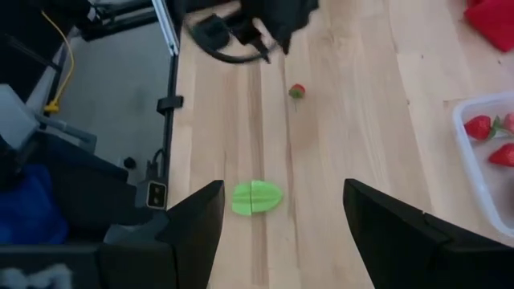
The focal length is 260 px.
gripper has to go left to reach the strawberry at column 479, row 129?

no

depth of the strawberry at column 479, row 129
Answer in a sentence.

Its depth is about 0.345 m.

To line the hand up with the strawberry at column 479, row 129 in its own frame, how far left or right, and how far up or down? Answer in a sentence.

Shift 0.287 m to the right and 0.045 m down.

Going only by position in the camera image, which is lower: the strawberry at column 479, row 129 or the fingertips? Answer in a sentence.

In the camera image, the fingertips appear lower than the strawberry at column 479, row 129.

